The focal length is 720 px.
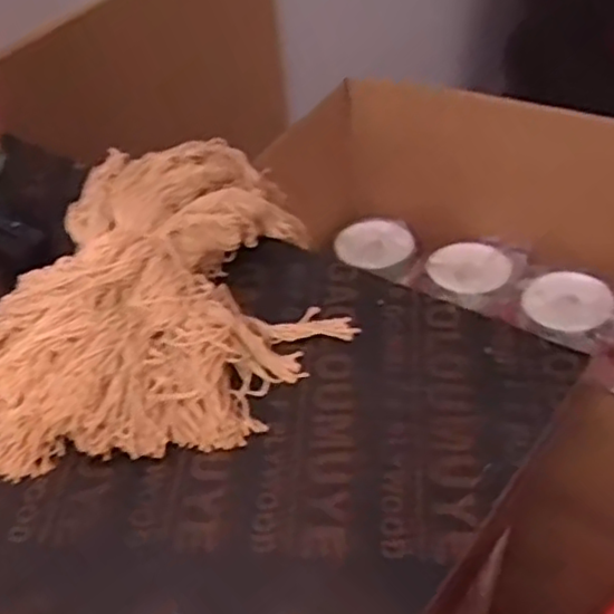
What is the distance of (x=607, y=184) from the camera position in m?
1.164

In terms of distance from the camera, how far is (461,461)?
0.481 meters

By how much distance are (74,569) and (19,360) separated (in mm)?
168

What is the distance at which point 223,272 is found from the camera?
64.8cm

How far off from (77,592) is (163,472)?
0.328 ft

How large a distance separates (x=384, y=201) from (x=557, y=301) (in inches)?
18.37

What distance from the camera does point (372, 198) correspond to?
1503 millimetres

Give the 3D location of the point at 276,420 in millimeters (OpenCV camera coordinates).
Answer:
(-23, 84, 519)

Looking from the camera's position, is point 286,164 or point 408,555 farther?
point 286,164

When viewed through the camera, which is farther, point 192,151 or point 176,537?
point 192,151

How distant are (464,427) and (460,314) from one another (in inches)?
4.42

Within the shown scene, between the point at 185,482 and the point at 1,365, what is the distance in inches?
6.89

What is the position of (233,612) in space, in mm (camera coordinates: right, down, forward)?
(-43, 181, 403)

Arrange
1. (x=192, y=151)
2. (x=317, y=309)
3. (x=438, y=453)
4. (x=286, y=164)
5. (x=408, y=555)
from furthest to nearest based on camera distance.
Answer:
1. (x=286, y=164)
2. (x=192, y=151)
3. (x=317, y=309)
4. (x=438, y=453)
5. (x=408, y=555)

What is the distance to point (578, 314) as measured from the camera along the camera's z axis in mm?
1121

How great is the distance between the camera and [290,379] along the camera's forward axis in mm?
543

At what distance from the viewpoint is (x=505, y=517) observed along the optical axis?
2.867 feet

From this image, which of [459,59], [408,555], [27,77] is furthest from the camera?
[459,59]

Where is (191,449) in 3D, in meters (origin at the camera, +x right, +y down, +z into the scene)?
(-0.082, 0.102, 0.500)

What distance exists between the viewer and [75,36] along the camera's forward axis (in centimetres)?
107.2

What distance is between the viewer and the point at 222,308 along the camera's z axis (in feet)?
1.839

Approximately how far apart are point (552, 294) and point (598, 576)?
44.8cm

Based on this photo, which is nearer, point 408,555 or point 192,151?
point 408,555
